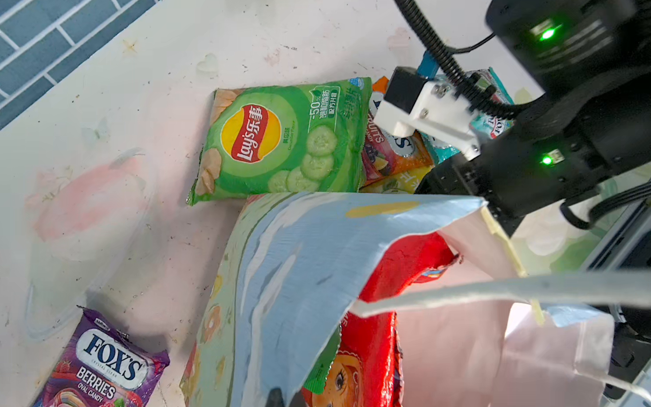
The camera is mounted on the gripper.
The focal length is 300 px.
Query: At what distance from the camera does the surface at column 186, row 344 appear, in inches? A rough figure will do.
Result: about 13 inches
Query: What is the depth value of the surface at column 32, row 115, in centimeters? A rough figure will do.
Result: about 41 centimeters
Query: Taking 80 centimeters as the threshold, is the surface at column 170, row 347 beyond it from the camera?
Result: no
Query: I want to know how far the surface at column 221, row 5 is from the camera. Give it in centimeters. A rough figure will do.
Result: about 49 centimeters
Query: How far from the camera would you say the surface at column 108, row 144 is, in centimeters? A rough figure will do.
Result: about 40 centimeters
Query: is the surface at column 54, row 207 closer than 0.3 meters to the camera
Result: no
